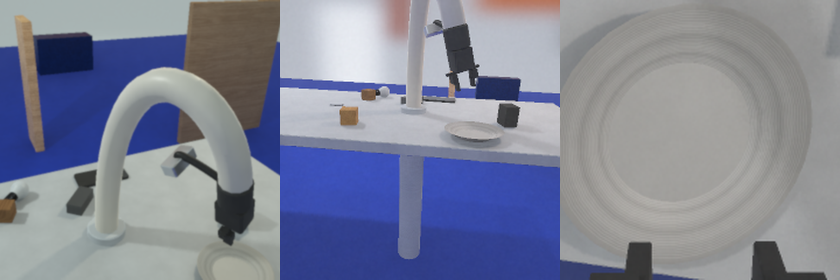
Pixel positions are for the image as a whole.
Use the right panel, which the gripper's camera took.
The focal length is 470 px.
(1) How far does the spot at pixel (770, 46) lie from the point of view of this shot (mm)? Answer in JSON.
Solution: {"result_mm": 265}
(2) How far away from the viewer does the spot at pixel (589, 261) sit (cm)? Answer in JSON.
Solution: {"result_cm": 29.6}
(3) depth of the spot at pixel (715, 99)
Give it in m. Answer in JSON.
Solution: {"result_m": 0.281}
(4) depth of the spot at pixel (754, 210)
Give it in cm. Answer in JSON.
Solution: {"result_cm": 30.5}
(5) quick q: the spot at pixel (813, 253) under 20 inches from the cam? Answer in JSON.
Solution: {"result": true}
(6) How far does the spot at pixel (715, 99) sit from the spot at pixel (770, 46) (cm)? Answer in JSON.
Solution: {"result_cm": 4.4}
